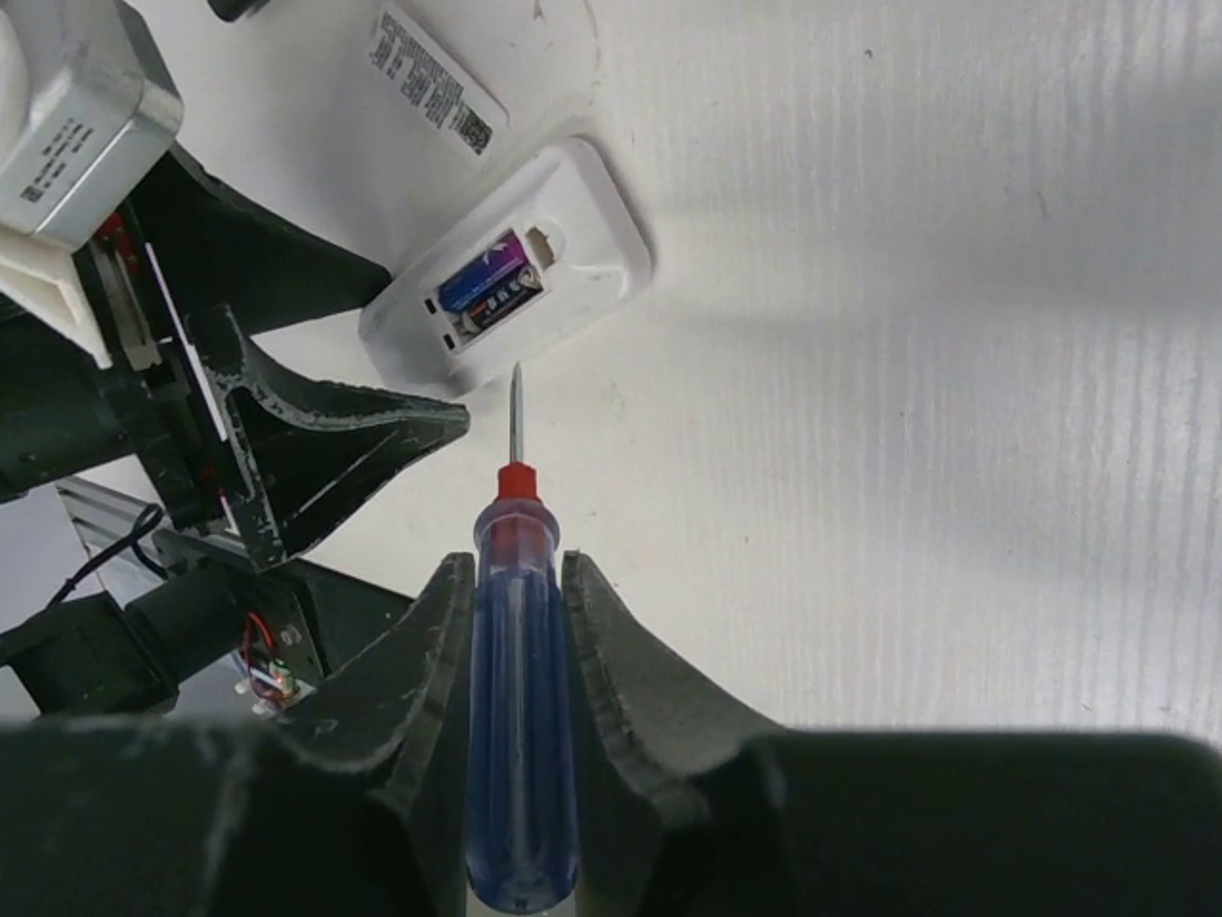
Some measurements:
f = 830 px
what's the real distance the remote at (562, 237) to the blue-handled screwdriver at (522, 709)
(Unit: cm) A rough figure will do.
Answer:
16 cm.
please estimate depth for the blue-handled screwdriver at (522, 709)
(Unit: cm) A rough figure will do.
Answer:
11 cm.
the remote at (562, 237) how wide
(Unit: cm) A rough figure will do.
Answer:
5 cm.
